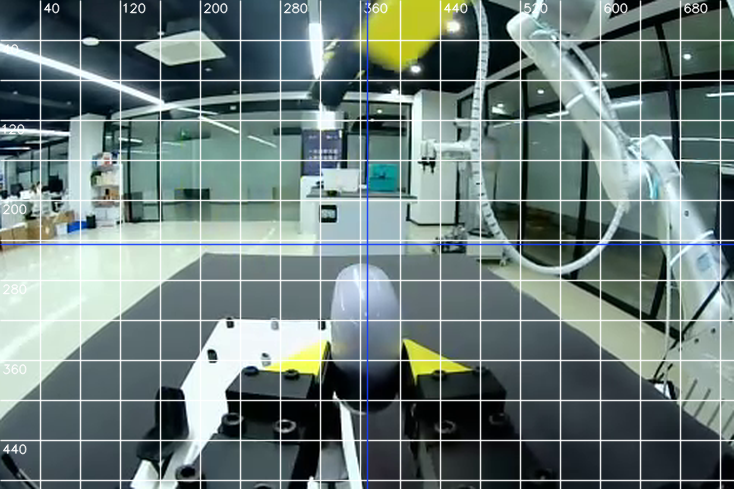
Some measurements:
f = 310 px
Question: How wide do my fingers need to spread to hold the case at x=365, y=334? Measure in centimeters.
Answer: 2.6 cm.

